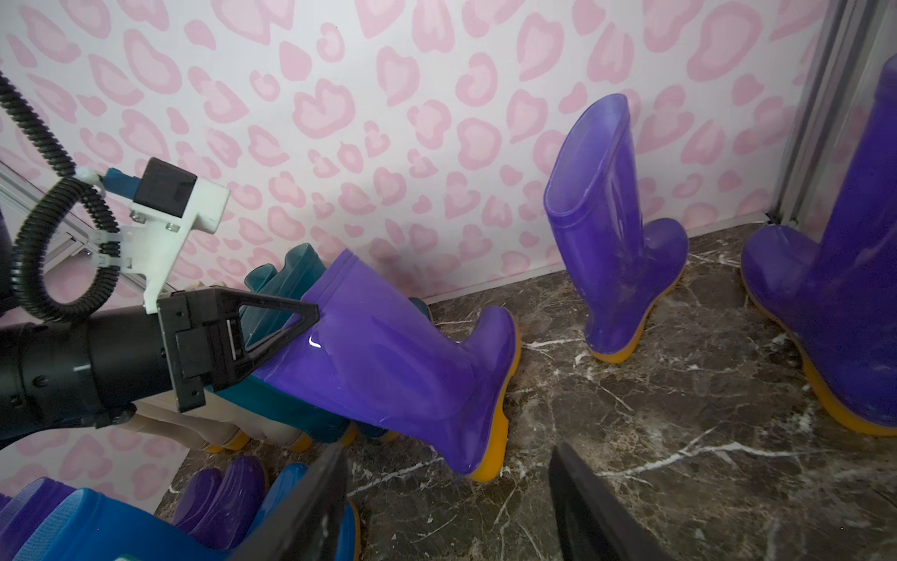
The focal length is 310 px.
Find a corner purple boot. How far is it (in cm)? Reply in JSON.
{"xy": [624, 262], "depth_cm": 34.0}
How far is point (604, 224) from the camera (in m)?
0.278
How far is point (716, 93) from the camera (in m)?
0.400
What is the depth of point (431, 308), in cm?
64.6
